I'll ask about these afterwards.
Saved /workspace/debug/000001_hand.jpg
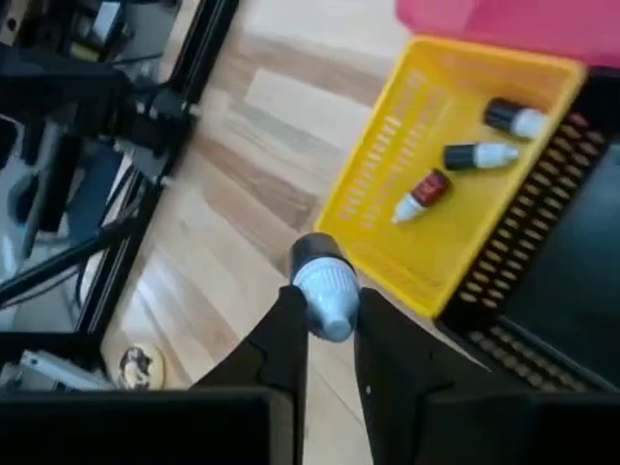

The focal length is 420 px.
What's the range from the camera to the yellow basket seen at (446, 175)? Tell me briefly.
It's roughly 30.9 cm from the lens.

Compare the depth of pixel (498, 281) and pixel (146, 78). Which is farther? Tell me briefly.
It would be pixel (146, 78).

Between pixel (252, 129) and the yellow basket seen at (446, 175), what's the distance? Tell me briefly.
Just about 25.6 cm.

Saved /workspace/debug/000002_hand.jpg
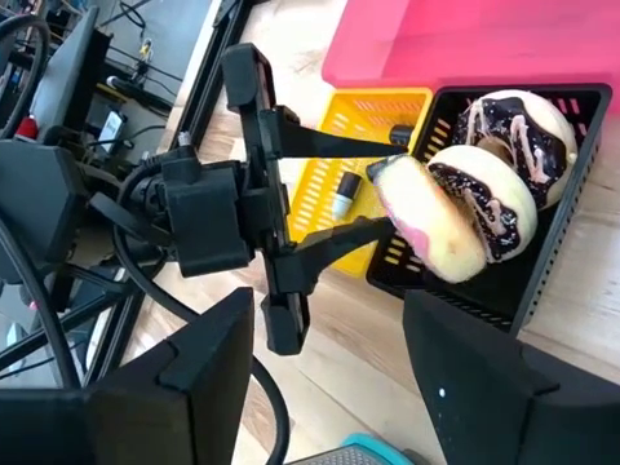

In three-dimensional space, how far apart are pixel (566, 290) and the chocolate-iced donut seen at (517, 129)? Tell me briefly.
They're about 10.8 cm apart.

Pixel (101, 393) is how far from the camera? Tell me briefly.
Depth: 3.9 cm.

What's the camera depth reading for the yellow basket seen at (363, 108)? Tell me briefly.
39.4 cm, roughly.

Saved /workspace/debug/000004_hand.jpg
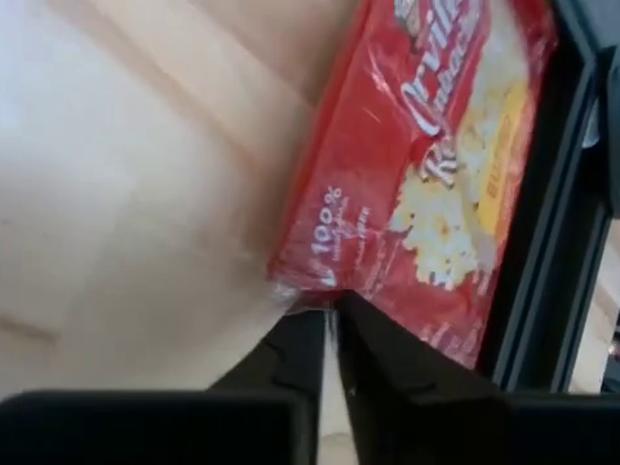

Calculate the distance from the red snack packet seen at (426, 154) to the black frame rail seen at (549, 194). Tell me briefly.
I'd say 8.3 cm.

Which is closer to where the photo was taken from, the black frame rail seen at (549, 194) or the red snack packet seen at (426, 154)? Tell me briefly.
Looks like the red snack packet.

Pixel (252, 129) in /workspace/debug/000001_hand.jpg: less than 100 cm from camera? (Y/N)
Y

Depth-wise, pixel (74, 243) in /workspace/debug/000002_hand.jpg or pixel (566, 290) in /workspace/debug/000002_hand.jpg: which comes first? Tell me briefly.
Should be pixel (74, 243) in /workspace/debug/000002_hand.jpg.

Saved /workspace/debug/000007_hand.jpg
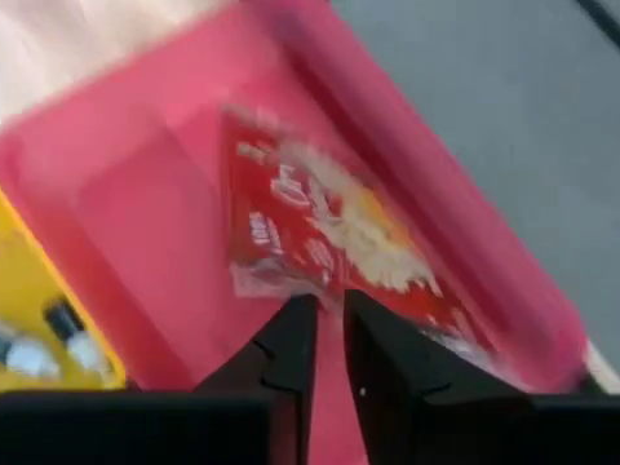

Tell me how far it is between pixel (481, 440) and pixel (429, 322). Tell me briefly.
About 22.7 cm, straight-line.

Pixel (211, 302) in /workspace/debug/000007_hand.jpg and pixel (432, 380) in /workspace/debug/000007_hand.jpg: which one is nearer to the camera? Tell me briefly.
Pixel (432, 380) in /workspace/debug/000007_hand.jpg is closer.

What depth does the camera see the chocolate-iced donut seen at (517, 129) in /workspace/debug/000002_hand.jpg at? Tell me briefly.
Approximately 25.6 cm.

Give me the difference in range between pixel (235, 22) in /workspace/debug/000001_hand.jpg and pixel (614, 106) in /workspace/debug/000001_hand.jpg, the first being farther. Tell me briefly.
33.2 cm farther.

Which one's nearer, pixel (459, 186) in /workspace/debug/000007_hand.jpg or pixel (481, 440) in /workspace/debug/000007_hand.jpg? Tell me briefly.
Pixel (481, 440) in /workspace/debug/000007_hand.jpg is in front.

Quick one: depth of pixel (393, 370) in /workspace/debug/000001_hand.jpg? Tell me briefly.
Roughly 7.1 cm from the viewpoint.

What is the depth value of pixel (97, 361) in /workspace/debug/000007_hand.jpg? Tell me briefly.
It's roughly 22.0 cm from the lens.

